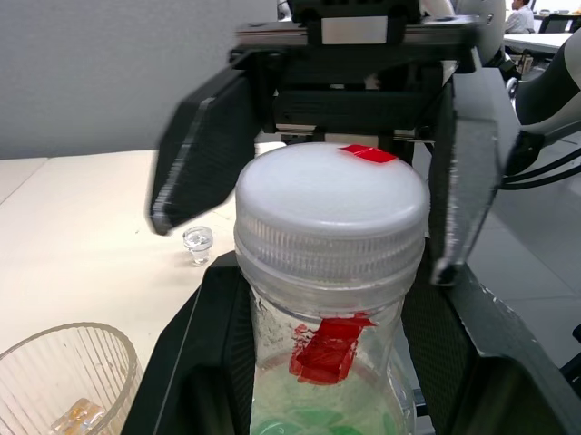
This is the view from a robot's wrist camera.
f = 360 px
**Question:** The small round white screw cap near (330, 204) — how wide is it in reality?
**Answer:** Close to 1.3 in.

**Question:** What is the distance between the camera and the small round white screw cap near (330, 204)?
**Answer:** The camera is 2.3 in from the small round white screw cap near (330, 204).

